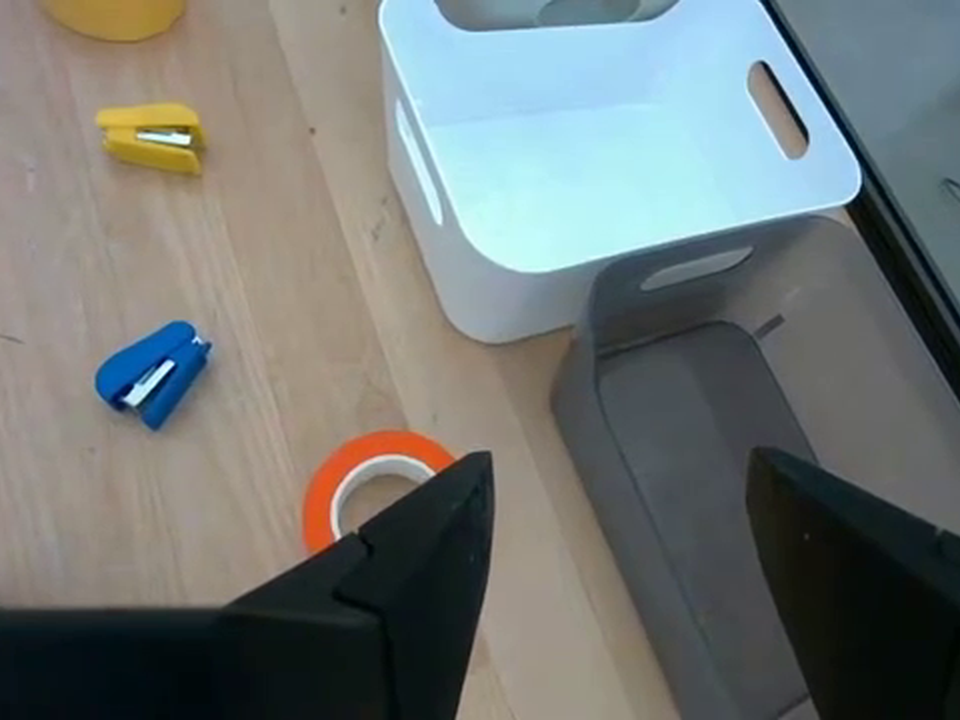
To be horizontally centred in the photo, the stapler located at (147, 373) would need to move right.
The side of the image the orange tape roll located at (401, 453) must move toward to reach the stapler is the left.
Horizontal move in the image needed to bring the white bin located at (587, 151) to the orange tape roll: left.
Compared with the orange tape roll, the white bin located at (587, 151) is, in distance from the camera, farther.
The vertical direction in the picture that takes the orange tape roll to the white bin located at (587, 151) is up.
